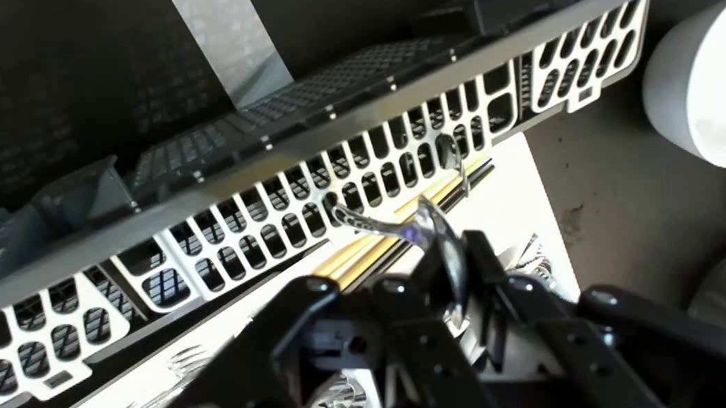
(1) The spot at x=720, y=266 is how far from the spot at x=219, y=245? Report lengths in cm.
Solution: Going straight from the spot at x=219, y=245 to the spot at x=720, y=266 covers 64.8cm.
(2) distance from camera to the spot at x=720, y=266? Report lengths in cm.
Solution: From the lens, the spot at x=720, y=266 is about 63.6cm away.
(3) The spot at x=401, y=28 to the spot at x=671, y=32, how far? Report lengths in cm.
Solution: As the crow flies, the spot at x=401, y=28 to the spot at x=671, y=32 is 27.4cm.
